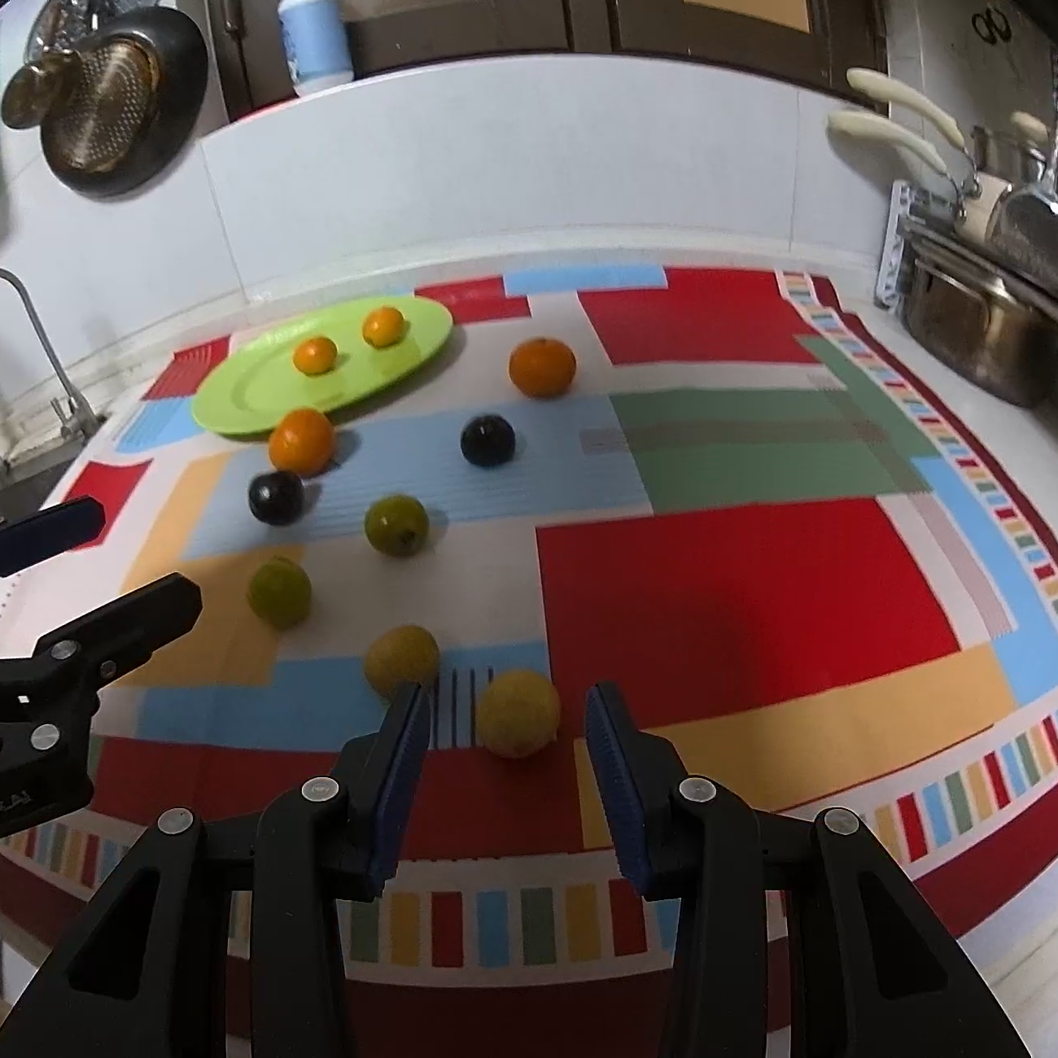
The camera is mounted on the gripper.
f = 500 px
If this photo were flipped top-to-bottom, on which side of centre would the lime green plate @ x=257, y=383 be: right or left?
left
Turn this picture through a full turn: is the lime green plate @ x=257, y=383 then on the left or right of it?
left
